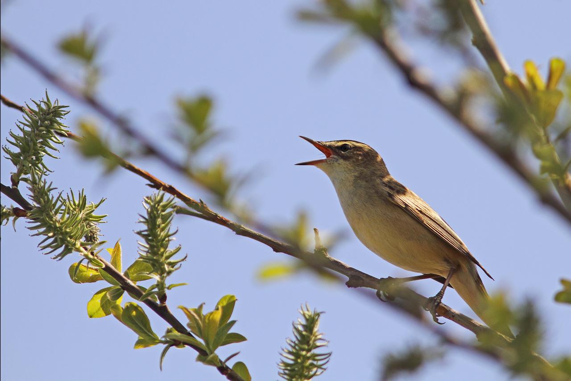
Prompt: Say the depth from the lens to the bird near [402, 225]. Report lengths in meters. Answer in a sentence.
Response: The bird near [402, 225] is at a depth of 0.340 meters.

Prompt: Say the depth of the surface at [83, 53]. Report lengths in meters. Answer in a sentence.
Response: The surface at [83, 53] is at a depth of 0.169 meters.

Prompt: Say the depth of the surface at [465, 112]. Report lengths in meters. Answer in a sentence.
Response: The surface at [465, 112] is at a depth of 0.159 meters.

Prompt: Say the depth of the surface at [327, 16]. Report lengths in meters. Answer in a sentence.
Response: The surface at [327, 16] is at a depth of 0.165 meters.

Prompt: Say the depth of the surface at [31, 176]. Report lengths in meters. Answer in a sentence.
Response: The surface at [31, 176] is at a depth of 0.197 meters.

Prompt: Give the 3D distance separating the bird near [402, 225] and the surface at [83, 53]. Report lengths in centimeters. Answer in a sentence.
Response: A string stretched from the bird near [402, 225] to the surface at [83, 53] would measure 19.6 centimeters.

